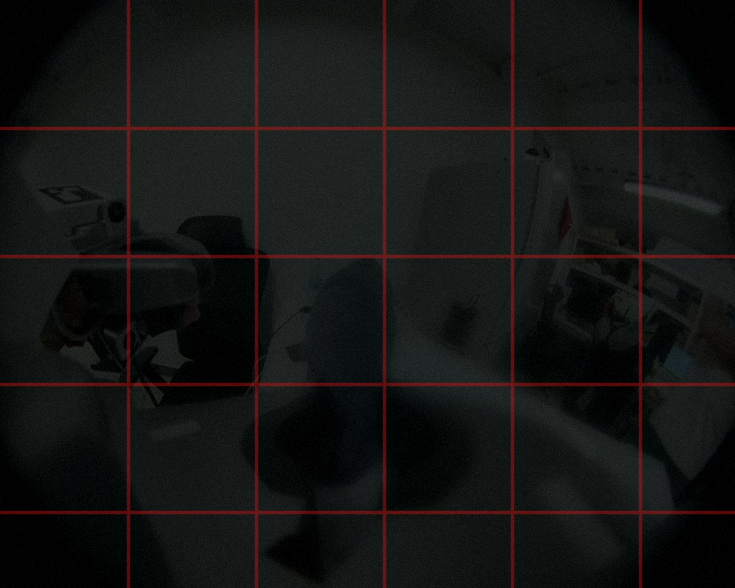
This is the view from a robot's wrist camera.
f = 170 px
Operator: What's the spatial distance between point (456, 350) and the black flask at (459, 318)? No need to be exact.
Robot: roughly 0.09 metres
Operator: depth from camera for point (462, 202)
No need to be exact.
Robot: roughly 0.59 metres
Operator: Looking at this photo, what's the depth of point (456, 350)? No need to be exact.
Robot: roughly 0.41 metres
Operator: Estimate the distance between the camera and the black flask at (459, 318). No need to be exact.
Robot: roughly 0.40 metres
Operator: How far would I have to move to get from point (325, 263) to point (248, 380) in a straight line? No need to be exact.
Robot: roughly 0.70 metres
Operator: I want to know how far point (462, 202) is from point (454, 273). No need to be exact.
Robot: roughly 0.29 metres
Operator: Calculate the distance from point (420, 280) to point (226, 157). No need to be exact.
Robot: roughly 1.08 metres
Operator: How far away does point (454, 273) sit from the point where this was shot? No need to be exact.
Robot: roughly 0.65 metres
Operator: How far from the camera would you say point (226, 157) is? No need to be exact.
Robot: roughly 0.53 metres
